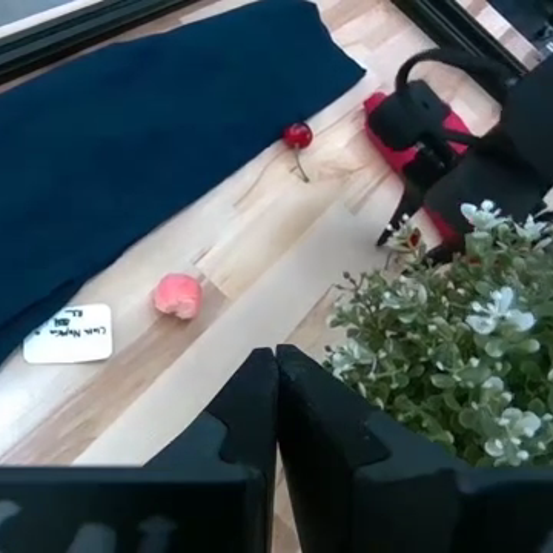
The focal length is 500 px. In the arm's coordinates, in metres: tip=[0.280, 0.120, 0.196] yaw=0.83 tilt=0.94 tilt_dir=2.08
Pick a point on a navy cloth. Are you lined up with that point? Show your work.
Navy cloth: pixel (85, 171)
Spot straight below the gripper: (102, 486)
Offset right in the picture ≈ -0.039 m
Offset up in the picture ≈ 0.199 m
Picture right, in the arm's axes = (cos(yaw), sin(yaw)) = (cos(0.83), sin(0.83)) = (0.675, 0.738)
Picture up, in the arm's axes = (-sin(yaw), cos(yaw)) = (-0.738, 0.675)
Move = offset right · picture right + offset up · picture up = -0.039 · (0.675, 0.738) + 0.199 · (-0.738, 0.675) = (-0.173, 0.106) m
Goal = tip + move = (0.280, 0.120) + (-0.173, 0.106) = (0.107, 0.226) m
Length of the move = √((-0.173)² + 0.106²) = 0.203 m
Lined up (within 0.02 m)? 0.203 ≥ 0.02, so no
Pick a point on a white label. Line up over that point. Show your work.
White label: pixel (71, 332)
Spot straight below the gripper: (102, 486)
Offset right in the picture ≈ -0.030 m
Offset up in the picture ≈ 0.083 m
Picture right, in the arm's axes = (cos(yaw), sin(yaw)) = (cos(0.83), sin(0.83)) = (0.675, 0.738)
Picture up, in the arm's axes = (-sin(yaw), cos(yaw)) = (-0.738, 0.675)
Move = offset right · picture right + offset up · picture up = -0.030 · (0.675, 0.738) + 0.083 · (-0.738, 0.675) = (-0.082, 0.034) m
Goal = tip + move = (0.280, 0.120) + (-0.082, 0.034) = (0.198, 0.154) m
Length of the move = √((-0.082)² + 0.034²) = 0.089 m
Lined up before moving (within 0.02 m)? 0.089 ≥ 0.02, so no
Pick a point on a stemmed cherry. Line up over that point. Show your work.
Stemmed cherry: pixel (298, 137)
Spot straight below the gripper: (102, 486)
Offset right in the picture ≈ 0.127 m
Offset up in the picture ≈ 0.283 m
Picture right, in the arm's axes = (cos(yaw), sin(yaw)) = (cos(0.83), sin(0.83)) = (0.675, 0.738)
Picture up, in the arm's axes = (-sin(yaw), cos(yaw)) = (-0.738, 0.675)
Move = offset right · picture right + offset up · picture up = 0.127 · (0.675, 0.738) + 0.283 · (-0.738, 0.675) = (-0.123, 0.285) m
Goal = tip + move = (0.280, 0.120) + (-0.123, 0.285) = (0.157, 0.405) m
Length of the move = √((-0.123)² + 0.285²) = 0.310 m
Lined up before moving (within 0.02 m)? 0.310 ≥ 0.02, so no
